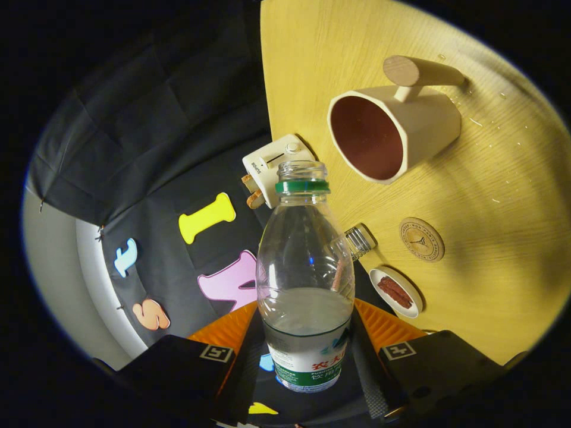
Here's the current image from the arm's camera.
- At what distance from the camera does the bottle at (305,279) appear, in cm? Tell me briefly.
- 9.3 centimeters from the camera.
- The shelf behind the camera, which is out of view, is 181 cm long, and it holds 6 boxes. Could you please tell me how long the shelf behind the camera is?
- 181 cm
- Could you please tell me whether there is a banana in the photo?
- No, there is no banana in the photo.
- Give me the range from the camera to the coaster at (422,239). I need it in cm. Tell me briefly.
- Somewhere near 25.6 centimeters.
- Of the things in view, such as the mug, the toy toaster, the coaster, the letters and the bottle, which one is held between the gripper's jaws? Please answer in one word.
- Bottle
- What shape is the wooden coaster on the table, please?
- Round and flat
